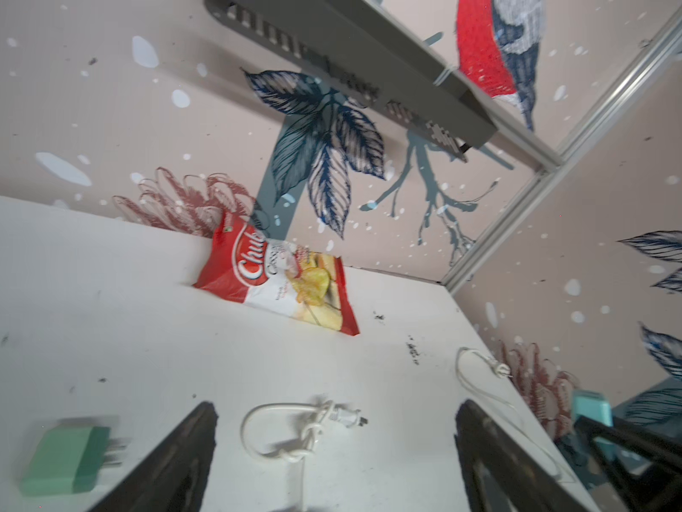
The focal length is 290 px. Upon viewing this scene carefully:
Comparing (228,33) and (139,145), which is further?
(139,145)

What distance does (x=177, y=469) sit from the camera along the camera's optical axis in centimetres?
7.3

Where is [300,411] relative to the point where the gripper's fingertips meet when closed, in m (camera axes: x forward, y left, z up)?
(0.292, 0.052, -0.144)

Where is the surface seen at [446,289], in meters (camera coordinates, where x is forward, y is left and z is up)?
(0.935, -0.337, -0.098)

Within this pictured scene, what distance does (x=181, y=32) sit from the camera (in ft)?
1.208

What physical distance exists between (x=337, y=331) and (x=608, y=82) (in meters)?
0.774

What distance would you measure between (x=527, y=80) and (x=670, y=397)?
601mm

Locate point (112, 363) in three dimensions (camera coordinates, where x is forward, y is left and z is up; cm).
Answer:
(31.7, 25.6, -11.1)

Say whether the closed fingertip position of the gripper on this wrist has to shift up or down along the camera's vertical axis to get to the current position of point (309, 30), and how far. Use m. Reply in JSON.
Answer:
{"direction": "up", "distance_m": 0.254}

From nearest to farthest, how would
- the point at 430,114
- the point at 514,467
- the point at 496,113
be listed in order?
the point at 514,467, the point at 430,114, the point at 496,113

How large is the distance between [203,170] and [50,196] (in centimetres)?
22.2

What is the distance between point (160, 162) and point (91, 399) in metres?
0.325

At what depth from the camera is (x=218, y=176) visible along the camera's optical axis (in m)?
0.500

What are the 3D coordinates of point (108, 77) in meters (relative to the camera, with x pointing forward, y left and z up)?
(0.370, 0.309, 0.222)

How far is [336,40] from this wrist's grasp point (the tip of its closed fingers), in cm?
31.6

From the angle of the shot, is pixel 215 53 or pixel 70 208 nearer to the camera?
pixel 215 53

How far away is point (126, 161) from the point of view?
43.7cm

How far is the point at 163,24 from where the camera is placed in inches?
14.07

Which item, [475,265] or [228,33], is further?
[475,265]

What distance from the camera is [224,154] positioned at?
48.2cm

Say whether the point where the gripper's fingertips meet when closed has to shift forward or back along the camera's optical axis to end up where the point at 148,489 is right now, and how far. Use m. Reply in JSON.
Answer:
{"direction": "back", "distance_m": 0.032}

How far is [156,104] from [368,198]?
41.5cm

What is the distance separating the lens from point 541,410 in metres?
0.690

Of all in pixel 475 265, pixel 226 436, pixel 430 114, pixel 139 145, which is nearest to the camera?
pixel 226 436

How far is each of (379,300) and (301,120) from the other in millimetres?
394

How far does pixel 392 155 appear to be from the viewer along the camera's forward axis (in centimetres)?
59.7

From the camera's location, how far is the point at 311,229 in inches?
25.31
